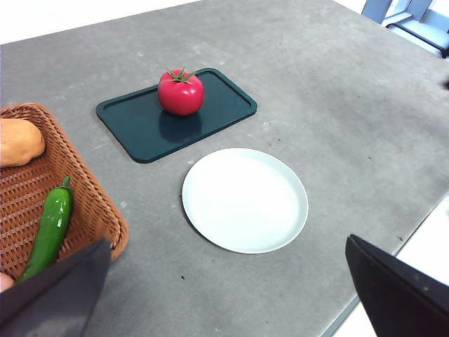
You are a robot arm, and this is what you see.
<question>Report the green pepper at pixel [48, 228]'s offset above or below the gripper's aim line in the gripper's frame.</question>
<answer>124 millimeters down</answer>
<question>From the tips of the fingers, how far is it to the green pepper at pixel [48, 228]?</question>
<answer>approx. 329 millimeters</answer>
